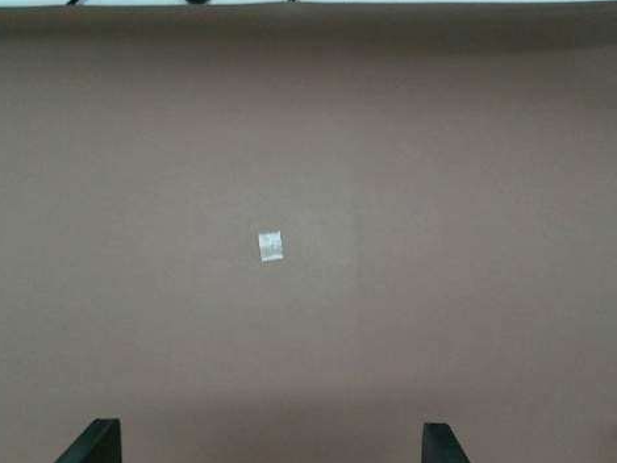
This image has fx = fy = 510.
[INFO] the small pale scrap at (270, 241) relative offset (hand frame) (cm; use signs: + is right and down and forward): -2.8, -2.8, 39.4
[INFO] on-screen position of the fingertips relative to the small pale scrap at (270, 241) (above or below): below
